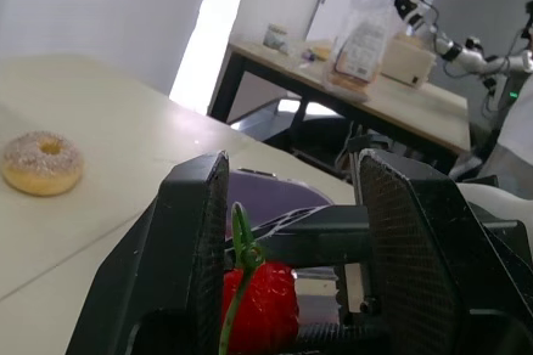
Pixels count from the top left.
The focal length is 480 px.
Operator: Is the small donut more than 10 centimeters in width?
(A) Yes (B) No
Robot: B
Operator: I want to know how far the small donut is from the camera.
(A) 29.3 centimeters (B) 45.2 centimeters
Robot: B
